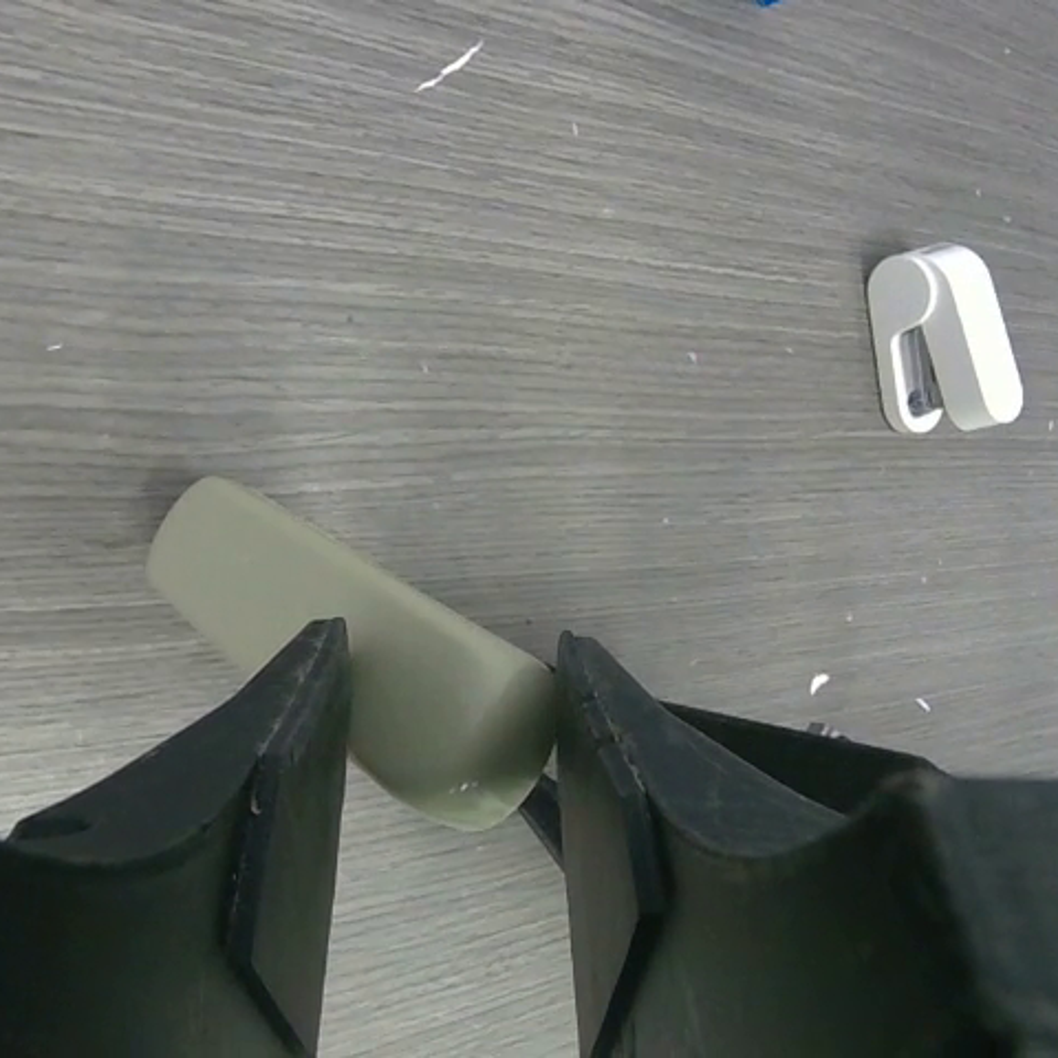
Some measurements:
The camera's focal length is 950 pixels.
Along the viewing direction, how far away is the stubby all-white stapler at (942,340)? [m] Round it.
It's 0.33 m away.
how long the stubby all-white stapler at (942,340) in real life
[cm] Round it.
It measures roughly 6 cm.
